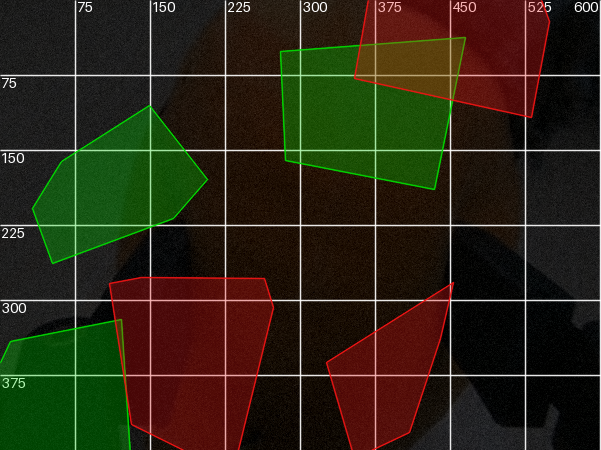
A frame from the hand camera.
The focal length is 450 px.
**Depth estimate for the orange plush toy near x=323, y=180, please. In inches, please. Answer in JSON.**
{"answer_in": 3.0}

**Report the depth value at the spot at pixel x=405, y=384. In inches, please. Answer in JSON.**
{"answer_in": 3.4}

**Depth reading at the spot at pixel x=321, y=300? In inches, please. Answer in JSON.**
{"answer_in": 3.1}

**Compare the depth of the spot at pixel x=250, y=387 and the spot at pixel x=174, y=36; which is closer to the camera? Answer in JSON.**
{"answer": "spot at pixel x=250, y=387"}

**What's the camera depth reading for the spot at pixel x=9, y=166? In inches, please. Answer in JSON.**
{"answer_in": 10.0}

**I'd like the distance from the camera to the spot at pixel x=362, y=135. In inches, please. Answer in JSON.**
{"answer_in": 3.0}

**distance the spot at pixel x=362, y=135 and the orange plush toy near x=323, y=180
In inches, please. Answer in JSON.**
{"answer_in": 0.4}

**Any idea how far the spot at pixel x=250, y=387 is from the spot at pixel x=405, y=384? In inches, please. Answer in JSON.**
{"answer_in": 1.2}

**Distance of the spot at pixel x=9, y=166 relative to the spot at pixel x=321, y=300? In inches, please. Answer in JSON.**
{"answer_in": 10.0}

